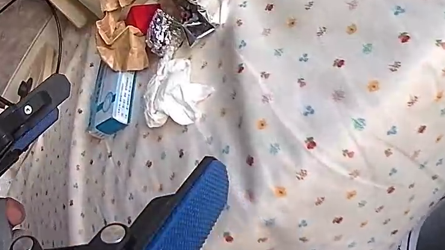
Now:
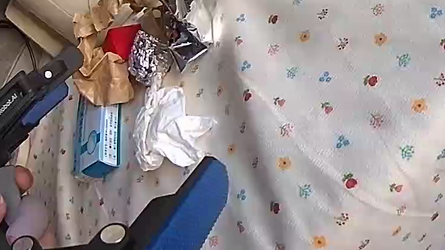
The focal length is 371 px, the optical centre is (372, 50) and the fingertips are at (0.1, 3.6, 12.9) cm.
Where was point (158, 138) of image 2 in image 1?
[165, 100]
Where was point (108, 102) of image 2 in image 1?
[125, 68]
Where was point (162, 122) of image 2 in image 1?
[170, 86]
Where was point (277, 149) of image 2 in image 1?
[258, 112]
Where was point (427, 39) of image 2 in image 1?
[389, 32]
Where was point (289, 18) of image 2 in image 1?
[282, 7]
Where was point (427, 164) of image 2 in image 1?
[377, 137]
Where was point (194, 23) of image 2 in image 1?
[205, 6]
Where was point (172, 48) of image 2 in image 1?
[184, 26]
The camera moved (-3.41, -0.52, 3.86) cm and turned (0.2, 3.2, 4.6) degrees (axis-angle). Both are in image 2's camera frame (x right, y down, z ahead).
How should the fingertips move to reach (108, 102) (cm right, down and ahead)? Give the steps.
Match in image 1: (125, 68)
Lens distortion: too large to triangulate
Depth by eye ≈ 26.1 cm
Right of the camera ≈ -22.9 cm
Down from the camera ≈ 4.4 cm
Offset = (right, down, depth) - fingertips = (-22.9, 4.4, 26.1) - (0.1, 3.6, 12.9) = (-23.0, 0.8, 13.2) cm
Between the fingers? no
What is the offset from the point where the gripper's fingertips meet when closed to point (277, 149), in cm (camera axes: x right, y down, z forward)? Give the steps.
Match in image 1: (258, 112)
Lens distortion: small
Corrected for the turn = (258, 112) rotated by (-0.2, -3.2, -4.6) degrees = (240, 124)
Shift in x = 240 - 277 = -37 px
Pixels from centre = 240 - 372 = -132 px
Depth = (focal length · move right - pixels from centre · move ahead) / shift = (371 · (-3.41) - (-132) · 3.86) / (-37) = (-1265.11 - (-509.52)) / (-37) = -755.59 / (-37) = 20.4 cm
Right of the camera ≈ -5.5 cm
Down from the camera ≈ 5.7 cm
Offset = (right, down, depth) - fingertips = (-5.5, 5.7, 20.4) - (0.1, 3.6, 12.9) = (-5.6, 2.1, 7.5) cm
Between the fingers? no
